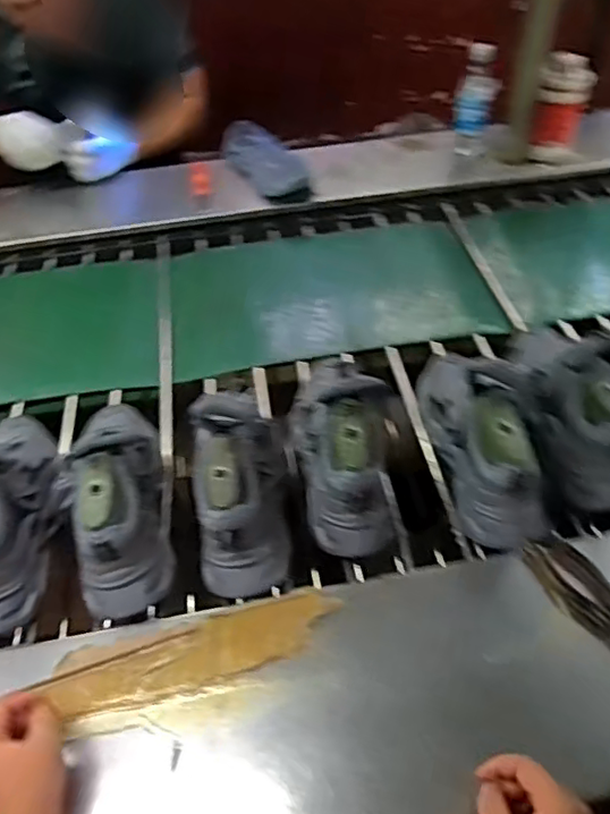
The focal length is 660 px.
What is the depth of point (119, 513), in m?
0.721
